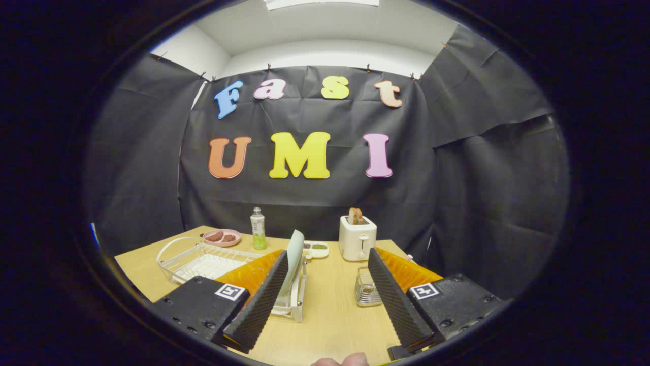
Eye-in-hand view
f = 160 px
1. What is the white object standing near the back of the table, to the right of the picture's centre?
It is a toaster with bread sticking out of the top.
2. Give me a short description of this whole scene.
A wide fisheye view shows a light wooden table holding several kitchen items, with two gripper fingers reaching in from the sides. Behind the table hangs black cloth decorated with large colourful letters, and part of a pale ceiling shows above it.
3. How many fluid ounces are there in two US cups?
16 fluid ounces
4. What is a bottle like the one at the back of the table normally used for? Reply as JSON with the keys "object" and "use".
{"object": "bottle", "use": "holding and pouring liquid"}
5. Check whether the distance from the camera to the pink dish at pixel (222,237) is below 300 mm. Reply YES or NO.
NO
